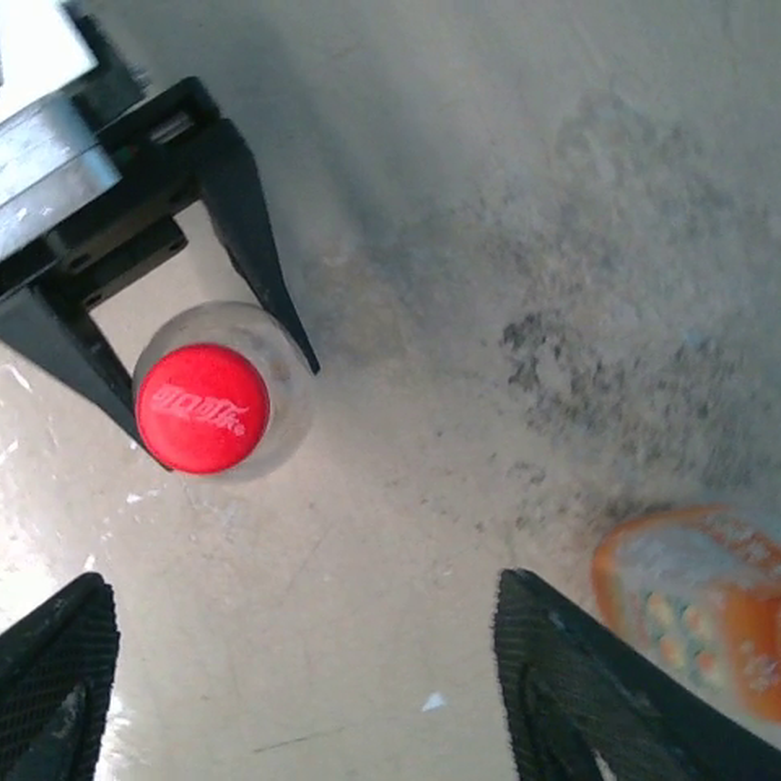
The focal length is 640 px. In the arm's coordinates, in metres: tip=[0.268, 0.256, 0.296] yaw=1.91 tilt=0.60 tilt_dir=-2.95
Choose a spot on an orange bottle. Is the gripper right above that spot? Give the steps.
Orange bottle: pixel (711, 601)
Where the gripper would land: (258, 495)
Error right in the image ≈ 0.195 m
Error up in the image ≈ -0.041 m
Image right, in the arm's axes = (cos(yaw), sin(yaw)) = (cos(1.91), sin(1.91)) = (-0.333, 0.943)
Image up, in the arm's axes = (-sin(yaw), cos(yaw)) = (-0.943, -0.333)
Move = error right × image right + error up × image up = 0.195 × (-0.333, 0.943) + (-0.041) × (-0.943, -0.333) = (-0.026, 0.198) m
Goal = tip + move = (0.268, 0.256) + (-0.026, 0.198) = (0.242, 0.454) m
Distance to move = √((-0.026)² + 0.198²) = 0.200 m
Lined up (within 0.02 m)? 0.200 ≥ 0.02, so no
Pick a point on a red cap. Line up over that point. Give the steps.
Red cap: pixel (200, 407)
Where the gripper would land: (258, 495)
Error right in the image ≈ -0.019 m
Error up in the image ≈ 0.033 m
Image right, in the arm's axes = (cos(yaw), sin(yaw)) = (cos(1.91), sin(1.91)) = (-0.333, 0.943)
Image up, in the arm's axes = (-sin(yaw), cos(yaw)) = (-0.943, -0.333)
Move = error right × image right + error up × image up = -0.019 × (-0.333, 0.943) + 0.033 × (-0.943, -0.333) = (-0.025, -0.029) m
Goal = tip + move = (0.268, 0.256) + (-0.025, -0.029) = (0.243, 0.227) m
Distance to move = √((-0.025)² + (-0.029)²) = 0.038 m
Lined up before moving (within 0.02 m)? 0.038 ≥ 0.02, so no
